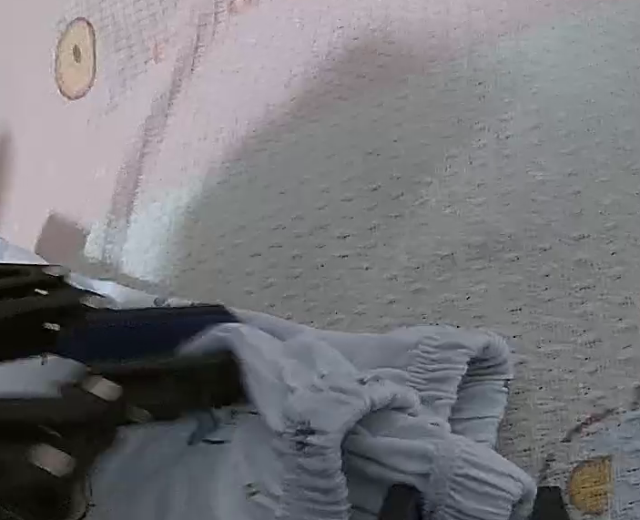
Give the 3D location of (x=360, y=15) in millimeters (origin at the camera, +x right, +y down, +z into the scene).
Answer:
(13, -118, 254)

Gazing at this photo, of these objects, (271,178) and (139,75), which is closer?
(271,178)

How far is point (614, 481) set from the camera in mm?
111

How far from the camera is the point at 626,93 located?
0.156 m

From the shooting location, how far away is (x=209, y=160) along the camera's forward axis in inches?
10.50

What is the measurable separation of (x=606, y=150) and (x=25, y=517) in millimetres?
188

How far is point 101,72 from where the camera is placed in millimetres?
368

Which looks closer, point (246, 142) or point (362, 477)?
point (362, 477)

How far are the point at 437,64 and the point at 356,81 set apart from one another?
0.037 m

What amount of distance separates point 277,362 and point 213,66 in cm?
22.4

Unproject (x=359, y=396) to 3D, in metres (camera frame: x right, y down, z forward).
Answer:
(0.008, 0.030, 0.123)

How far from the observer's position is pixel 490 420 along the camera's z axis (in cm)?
13.1

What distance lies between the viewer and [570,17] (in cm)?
18.4

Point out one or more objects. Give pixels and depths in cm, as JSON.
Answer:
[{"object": "pants", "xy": [296, 454], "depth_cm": 12.2}]

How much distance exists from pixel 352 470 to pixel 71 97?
0.373 metres

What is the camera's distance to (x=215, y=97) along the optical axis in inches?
11.47

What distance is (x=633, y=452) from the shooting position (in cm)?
11.2

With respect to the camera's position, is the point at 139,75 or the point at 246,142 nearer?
the point at 246,142
